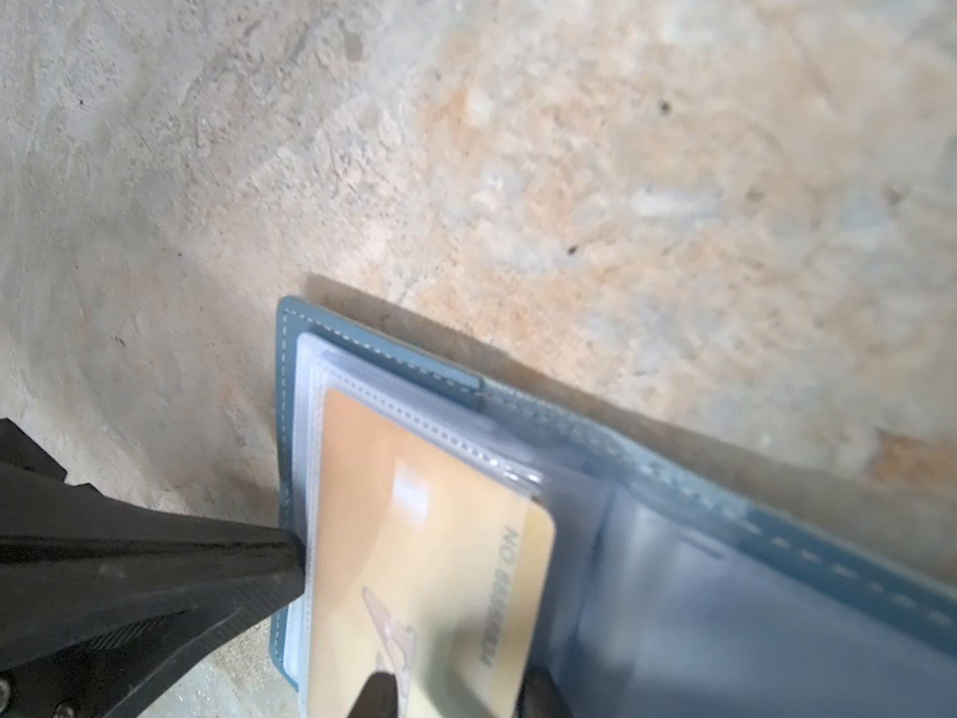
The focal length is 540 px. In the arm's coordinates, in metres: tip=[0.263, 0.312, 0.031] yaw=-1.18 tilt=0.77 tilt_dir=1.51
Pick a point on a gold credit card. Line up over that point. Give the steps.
Gold credit card: at (414, 542)
Spot straight below the gripper: (448, 698)
Offset right in the picture ≈ -0.008 m
Offset up in the picture ≈ 0.024 m
Picture right, in the arm's axes = (cos(yaw), sin(yaw)) = (cos(-1.18), sin(-1.18)) = (0.381, -0.925)
Picture up, in the arm's axes = (-sin(yaw), cos(yaw)) = (0.925, 0.381)
Move = offset right × picture right + offset up × picture up = -0.008 × (0.381, -0.925) + 0.024 × (0.925, 0.381) = (0.019, 0.017) m
Target = tip + move = (0.263, 0.312) + (0.019, 0.017) = (0.282, 0.329) m
Length of the move = √(0.019² + 0.017²) = 0.025 m
Lined up before moving (within 0.02 m)? 0.025 ≥ 0.02, so no
